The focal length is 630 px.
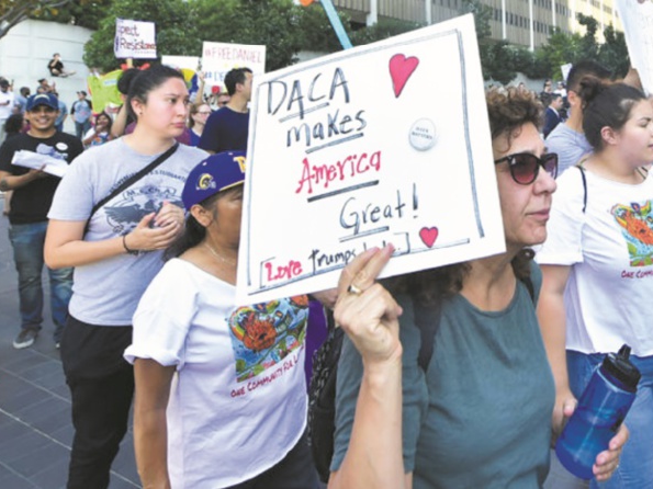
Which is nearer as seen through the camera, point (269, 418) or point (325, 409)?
point (325, 409)

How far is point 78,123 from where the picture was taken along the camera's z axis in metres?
17.9

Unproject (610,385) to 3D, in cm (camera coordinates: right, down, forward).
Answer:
(72, 36, 158)

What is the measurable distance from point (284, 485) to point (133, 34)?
1003 cm

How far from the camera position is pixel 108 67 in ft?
77.3

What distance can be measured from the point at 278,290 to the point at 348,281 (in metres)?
0.15

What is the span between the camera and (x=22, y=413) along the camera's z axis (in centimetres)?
396

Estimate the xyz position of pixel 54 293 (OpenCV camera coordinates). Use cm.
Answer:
(-213, 38, 494)

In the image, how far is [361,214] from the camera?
1193mm

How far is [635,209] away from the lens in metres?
2.29

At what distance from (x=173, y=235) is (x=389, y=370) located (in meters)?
1.48

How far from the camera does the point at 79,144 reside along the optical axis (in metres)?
4.95

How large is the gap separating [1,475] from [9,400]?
938mm

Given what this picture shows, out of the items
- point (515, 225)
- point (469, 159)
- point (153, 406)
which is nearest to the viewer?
point (469, 159)

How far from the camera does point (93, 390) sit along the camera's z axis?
2.56m

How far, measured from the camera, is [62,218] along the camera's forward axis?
2482mm

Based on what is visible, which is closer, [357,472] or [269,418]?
[357,472]

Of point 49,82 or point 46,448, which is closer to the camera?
point 46,448

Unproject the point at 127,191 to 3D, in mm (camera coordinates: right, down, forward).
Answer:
(-806, -216, 2560)

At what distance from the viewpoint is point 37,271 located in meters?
5.03

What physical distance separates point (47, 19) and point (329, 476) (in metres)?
27.0

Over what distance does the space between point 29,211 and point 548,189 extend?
4.40 m

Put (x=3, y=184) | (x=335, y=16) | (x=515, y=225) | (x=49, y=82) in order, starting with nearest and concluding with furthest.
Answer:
(x=515, y=225), (x=335, y=16), (x=3, y=184), (x=49, y=82)
